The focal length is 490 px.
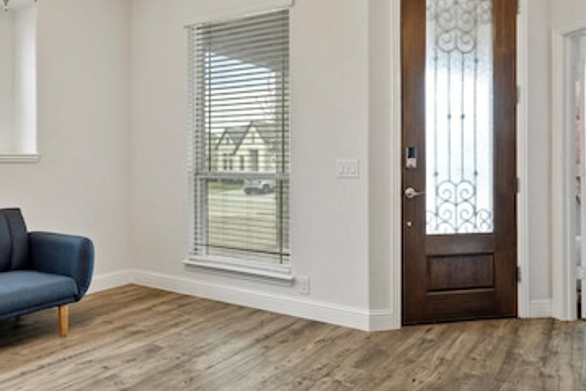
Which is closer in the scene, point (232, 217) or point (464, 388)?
point (464, 388)

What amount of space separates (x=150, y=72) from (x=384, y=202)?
2629 mm

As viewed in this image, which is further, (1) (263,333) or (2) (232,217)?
(2) (232,217)

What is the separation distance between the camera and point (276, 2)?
3.80 metres

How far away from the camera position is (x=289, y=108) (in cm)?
384

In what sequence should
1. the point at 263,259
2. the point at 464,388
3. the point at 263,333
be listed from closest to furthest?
the point at 464,388 → the point at 263,333 → the point at 263,259

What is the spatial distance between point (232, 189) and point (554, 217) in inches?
102

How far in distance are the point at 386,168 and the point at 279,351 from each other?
1.46 m

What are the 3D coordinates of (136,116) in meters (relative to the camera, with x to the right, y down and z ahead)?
(-1.56, -0.80, 4.78)

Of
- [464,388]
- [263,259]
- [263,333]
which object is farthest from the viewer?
[263,259]

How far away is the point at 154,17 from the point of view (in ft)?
15.0

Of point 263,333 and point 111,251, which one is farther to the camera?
point 111,251

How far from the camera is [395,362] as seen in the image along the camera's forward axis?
9.74 ft

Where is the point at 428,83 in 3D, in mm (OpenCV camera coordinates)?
(1010, -841, 3607)

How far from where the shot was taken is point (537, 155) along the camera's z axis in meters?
3.72

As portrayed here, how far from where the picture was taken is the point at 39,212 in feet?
13.6

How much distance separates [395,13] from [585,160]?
189cm

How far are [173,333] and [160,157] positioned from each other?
1.82 meters

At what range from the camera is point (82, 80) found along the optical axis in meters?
4.36

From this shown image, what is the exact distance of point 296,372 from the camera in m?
2.83

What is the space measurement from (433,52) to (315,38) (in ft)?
2.91

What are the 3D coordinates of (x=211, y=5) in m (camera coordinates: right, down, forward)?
(-0.72, -1.68, 4.18)

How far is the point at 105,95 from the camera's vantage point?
4573mm
